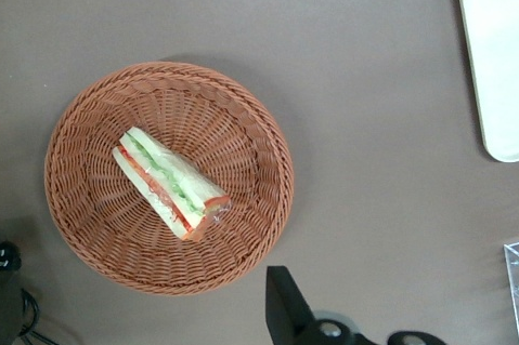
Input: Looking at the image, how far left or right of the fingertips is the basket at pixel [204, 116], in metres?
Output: 0.018 m to the right
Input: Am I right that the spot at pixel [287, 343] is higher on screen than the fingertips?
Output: no
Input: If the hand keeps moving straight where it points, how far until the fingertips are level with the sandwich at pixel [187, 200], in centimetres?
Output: 26.6 cm
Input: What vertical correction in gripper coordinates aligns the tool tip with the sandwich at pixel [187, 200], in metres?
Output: 0.062 m down
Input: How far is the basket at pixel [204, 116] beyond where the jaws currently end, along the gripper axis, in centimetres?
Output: 35.6 cm
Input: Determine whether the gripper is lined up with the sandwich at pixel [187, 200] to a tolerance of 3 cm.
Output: no
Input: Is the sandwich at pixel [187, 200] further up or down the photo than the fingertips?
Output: up
